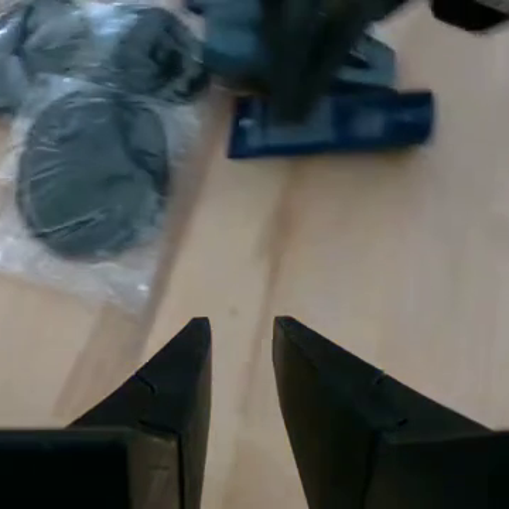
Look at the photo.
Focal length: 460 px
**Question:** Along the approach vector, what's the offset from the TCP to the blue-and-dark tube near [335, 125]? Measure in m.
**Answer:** 0.14

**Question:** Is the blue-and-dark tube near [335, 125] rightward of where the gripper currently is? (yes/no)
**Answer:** Yes.

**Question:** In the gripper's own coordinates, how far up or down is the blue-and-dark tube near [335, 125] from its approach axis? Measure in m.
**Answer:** 0.04 up

